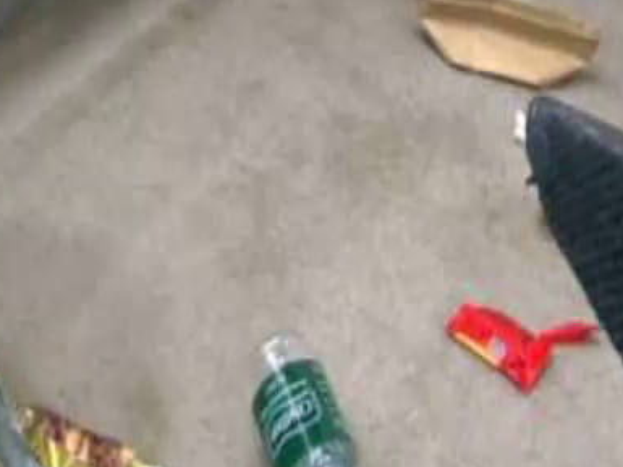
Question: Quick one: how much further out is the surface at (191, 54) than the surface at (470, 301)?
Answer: Around 208 mm

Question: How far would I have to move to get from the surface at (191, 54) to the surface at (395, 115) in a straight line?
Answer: Around 243 mm

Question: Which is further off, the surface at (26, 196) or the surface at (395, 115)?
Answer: The surface at (395, 115)

